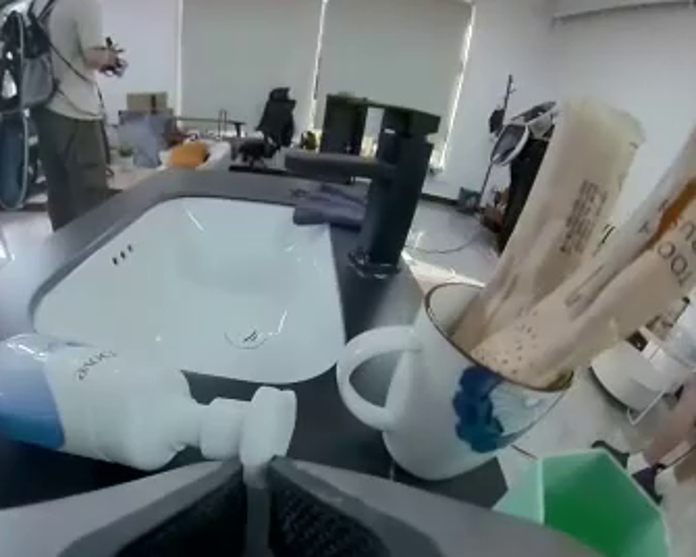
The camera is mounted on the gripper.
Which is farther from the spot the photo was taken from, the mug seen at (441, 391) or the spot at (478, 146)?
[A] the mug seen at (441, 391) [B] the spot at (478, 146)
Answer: B
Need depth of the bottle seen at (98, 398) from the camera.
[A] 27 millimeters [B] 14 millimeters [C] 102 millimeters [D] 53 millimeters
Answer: C
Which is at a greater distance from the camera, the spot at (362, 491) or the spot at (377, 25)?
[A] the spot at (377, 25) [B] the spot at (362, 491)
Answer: A
